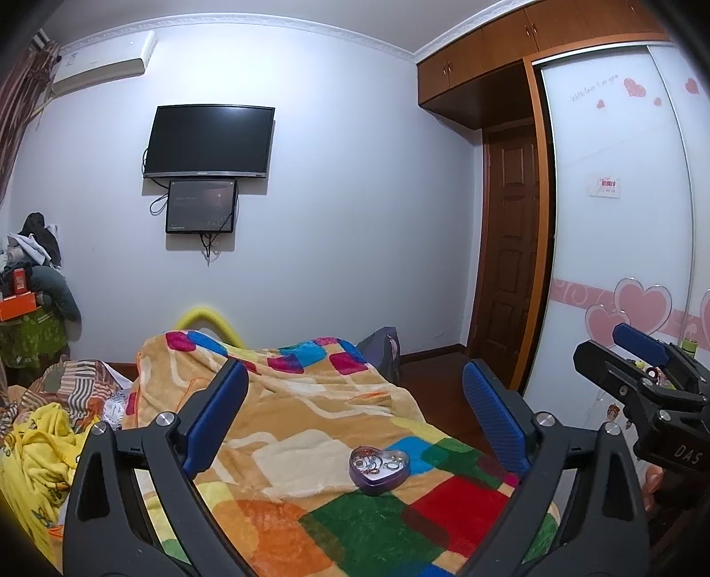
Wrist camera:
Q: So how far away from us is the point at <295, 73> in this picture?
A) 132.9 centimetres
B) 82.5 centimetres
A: A
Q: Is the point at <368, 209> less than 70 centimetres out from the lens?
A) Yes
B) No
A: B
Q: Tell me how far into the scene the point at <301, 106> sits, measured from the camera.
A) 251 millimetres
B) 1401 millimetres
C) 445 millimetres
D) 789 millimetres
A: B
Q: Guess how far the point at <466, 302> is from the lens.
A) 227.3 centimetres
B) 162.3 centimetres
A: A
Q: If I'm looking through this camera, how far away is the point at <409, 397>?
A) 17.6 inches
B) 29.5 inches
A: B
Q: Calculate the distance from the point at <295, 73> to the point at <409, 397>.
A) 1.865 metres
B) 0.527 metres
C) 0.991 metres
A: A
